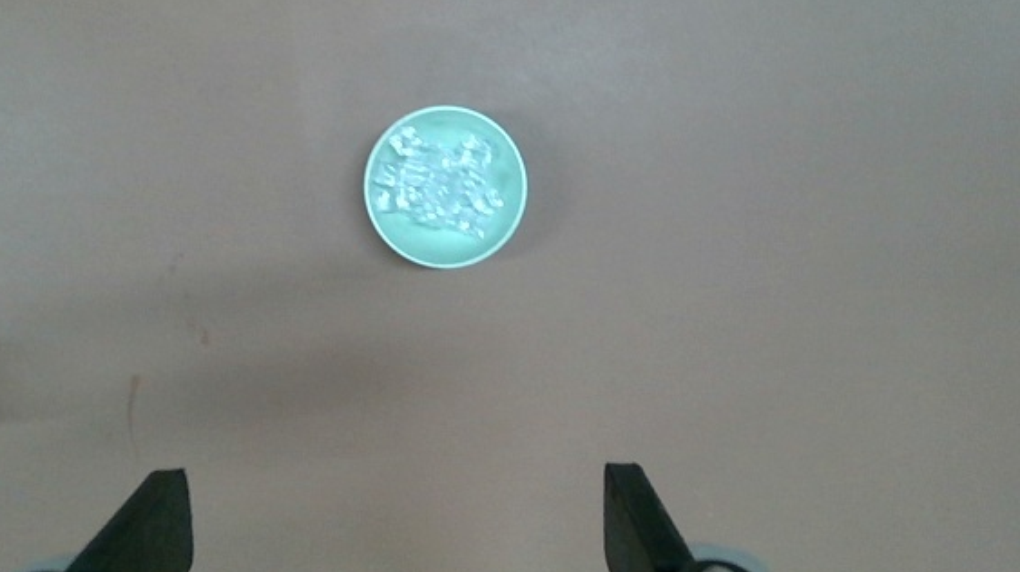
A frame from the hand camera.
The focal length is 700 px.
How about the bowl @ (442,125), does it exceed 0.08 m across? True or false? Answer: true
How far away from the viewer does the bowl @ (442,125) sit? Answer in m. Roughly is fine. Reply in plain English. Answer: The depth is 0.61 m.
